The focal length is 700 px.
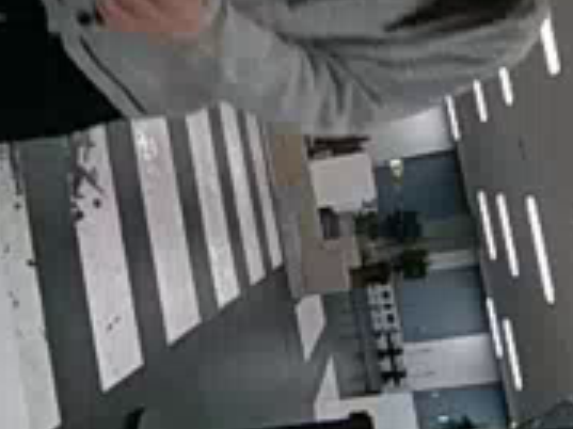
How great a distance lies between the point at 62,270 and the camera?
2324 mm

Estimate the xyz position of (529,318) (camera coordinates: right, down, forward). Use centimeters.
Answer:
(335.6, 142.6, 1017.6)

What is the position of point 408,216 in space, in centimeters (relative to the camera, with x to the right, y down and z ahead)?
(242.1, 0.4, 1442.1)

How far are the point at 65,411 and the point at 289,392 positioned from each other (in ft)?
12.429

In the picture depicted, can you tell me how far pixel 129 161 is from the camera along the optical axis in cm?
308.8

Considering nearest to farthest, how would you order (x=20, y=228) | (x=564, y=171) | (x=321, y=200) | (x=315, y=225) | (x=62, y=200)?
(x=20, y=228), (x=62, y=200), (x=564, y=171), (x=315, y=225), (x=321, y=200)

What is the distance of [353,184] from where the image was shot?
9.098 metres

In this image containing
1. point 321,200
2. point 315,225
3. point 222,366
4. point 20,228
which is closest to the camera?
point 20,228

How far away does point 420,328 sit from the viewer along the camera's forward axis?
47.389ft

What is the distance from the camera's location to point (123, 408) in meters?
2.627

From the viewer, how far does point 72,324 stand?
233.5 centimetres

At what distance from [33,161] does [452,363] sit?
1311.2cm

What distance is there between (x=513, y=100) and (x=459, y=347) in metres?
7.197

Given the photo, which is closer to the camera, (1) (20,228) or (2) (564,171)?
(1) (20,228)

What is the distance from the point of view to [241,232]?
198.34 inches

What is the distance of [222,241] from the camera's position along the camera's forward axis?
449.8 centimetres

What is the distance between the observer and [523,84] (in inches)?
299.98

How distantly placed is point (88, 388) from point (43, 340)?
1.073ft

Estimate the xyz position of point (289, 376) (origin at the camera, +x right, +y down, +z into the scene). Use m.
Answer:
(0.010, 1.339, 5.962)

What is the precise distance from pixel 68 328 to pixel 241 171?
3.201 m

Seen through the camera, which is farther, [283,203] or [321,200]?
[321,200]

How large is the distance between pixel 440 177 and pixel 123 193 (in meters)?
11.978
